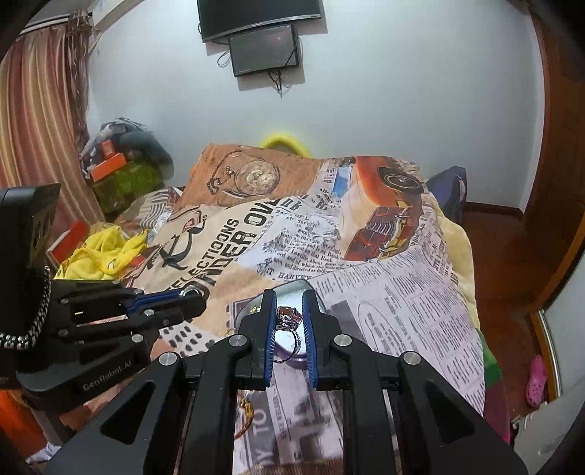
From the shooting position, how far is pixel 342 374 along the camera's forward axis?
0.065m

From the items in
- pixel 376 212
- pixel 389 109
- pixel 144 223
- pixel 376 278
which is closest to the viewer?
pixel 376 278

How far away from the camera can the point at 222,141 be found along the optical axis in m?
1.405

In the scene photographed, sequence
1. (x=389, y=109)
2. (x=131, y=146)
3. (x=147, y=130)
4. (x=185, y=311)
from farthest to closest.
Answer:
(x=147, y=130) → (x=131, y=146) → (x=389, y=109) → (x=185, y=311)

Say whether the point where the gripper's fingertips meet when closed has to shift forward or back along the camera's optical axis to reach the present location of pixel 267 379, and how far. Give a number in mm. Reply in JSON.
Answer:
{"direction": "back", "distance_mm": 65}

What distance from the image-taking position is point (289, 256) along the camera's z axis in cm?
32.8

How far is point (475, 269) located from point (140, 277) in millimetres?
1463

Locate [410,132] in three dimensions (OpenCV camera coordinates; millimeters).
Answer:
(779, -673, 1122)

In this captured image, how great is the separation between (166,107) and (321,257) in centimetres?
164.0

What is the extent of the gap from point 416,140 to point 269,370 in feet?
4.983

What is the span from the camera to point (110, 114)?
1296 millimetres

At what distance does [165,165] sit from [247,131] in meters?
0.763

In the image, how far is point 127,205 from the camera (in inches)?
43.61

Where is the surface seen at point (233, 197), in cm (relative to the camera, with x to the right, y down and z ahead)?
(-13.4, -11.6, 57.4)

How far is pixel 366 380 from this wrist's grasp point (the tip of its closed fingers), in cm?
7.7

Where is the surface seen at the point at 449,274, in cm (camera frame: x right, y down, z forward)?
(26.6, 5.4, 29.0)

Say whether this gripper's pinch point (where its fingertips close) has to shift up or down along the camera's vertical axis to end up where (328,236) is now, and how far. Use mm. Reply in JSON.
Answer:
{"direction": "up", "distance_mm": 45}

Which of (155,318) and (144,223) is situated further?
(144,223)

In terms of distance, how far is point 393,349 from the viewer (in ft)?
0.639

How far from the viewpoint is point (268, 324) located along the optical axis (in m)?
0.090

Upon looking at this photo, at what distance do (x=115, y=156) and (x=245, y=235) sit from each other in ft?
4.616

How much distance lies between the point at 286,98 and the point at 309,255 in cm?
120.6

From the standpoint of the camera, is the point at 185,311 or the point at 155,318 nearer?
the point at 155,318

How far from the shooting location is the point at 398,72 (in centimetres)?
90.5

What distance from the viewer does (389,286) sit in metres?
0.262

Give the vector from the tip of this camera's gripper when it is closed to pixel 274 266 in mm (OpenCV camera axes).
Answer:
(-15, -1, 193)

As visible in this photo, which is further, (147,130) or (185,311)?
(147,130)
